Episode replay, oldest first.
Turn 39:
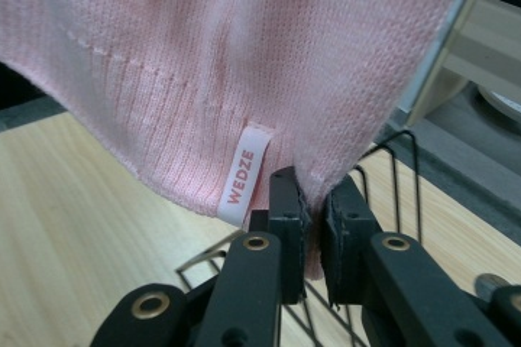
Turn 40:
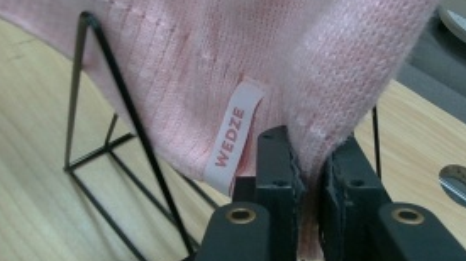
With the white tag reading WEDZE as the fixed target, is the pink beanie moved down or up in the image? Down
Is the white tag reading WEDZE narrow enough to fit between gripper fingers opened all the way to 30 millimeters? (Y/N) Y
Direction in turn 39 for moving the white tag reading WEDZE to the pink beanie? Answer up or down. Up
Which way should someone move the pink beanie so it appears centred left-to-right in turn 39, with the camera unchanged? Right
